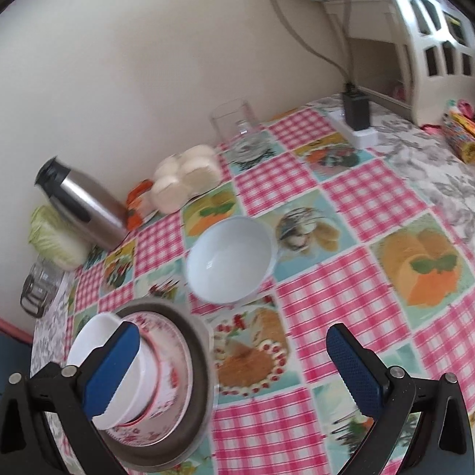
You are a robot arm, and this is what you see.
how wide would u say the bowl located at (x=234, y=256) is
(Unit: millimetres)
Approx. 113 millimetres.
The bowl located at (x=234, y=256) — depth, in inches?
Approx. 11.2 inches.
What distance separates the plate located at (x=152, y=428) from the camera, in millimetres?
Approx. 195 millimetres.
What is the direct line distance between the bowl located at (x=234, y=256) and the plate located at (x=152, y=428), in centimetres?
Approx. 24.0 centimetres.
